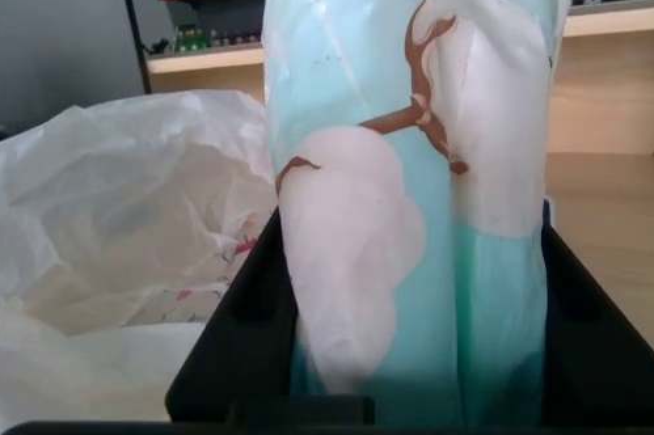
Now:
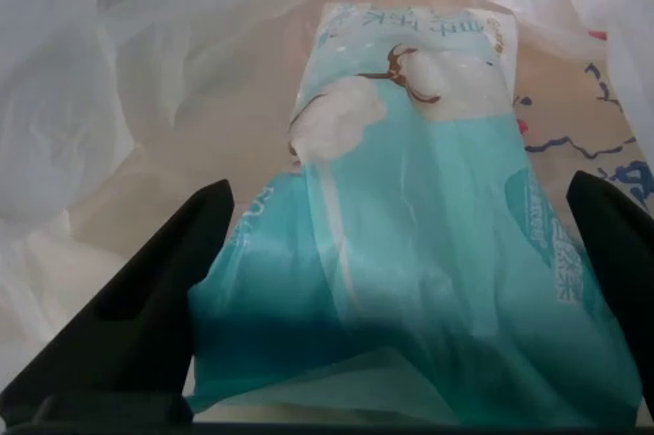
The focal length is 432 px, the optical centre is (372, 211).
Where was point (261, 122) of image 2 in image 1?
[137, 246]
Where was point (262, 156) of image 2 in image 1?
[135, 264]
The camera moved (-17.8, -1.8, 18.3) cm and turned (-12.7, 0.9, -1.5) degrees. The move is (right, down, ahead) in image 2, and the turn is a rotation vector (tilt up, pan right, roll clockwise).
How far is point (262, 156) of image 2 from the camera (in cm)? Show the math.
Match in image 1: (135, 264)
Lens distortion: small
With the camera's turn undone = (135, 264) rotated by (12.7, -0.9, 1.5) degrees = (126, 162)
Disparity in x = 126 − 262 = -136 px
Pixels from centre = 126 − 372 = -246 px
Depth = (focal length × move right − pixels from centre × move ahead) / disparity = (432 × (-17.8) − (-246) × 18.3) / (-136) = (-7689.6 − (-4501.8)) / (-136) = -3187.8 / (-136) = 23.4 cm
